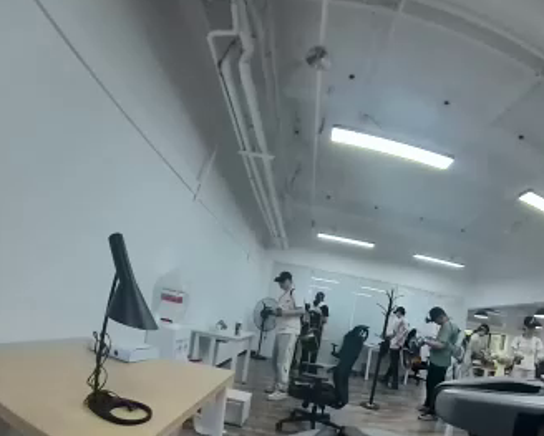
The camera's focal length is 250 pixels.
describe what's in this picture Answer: a tilted view of a white-walled office with a black desk lamp on a wooden table, a black office chair, and several people standing around in the background under long ceiling lights.
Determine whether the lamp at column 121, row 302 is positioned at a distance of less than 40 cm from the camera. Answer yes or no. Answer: no
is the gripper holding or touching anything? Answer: nothing that can be seen
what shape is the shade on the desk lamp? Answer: a flared cone
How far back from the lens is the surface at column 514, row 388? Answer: 11 cm
